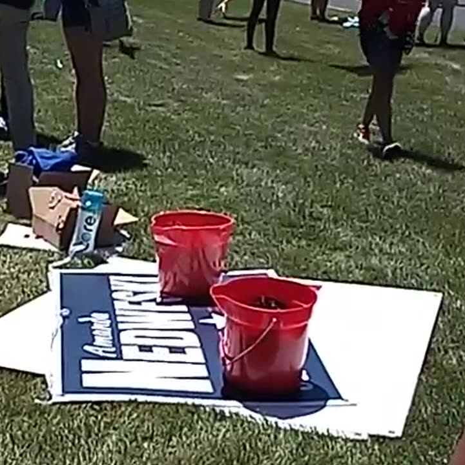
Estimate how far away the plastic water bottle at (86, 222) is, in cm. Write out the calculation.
Opposite edges: (91, 189), (76, 255)
True size ≈ 28.2 cm
Size in the image = √((91 - 76)² + (255 - 189)²) = 68 px
Focal length ≈ 1360 px
Distance = focal length × true size / size in the image = 1360 × 28.2 / 68 = 564.0 cm
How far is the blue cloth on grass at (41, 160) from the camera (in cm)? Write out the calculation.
Opposite edges: (14, 155), (76, 162)
True size ≈ 29.5 cm
Size in the image = √((76 - 14)² + (162 - 155)²) = 62 px
Distance = focal length × true size / size in the image = 1360 × 29.5 / 62 = 647.1 cm
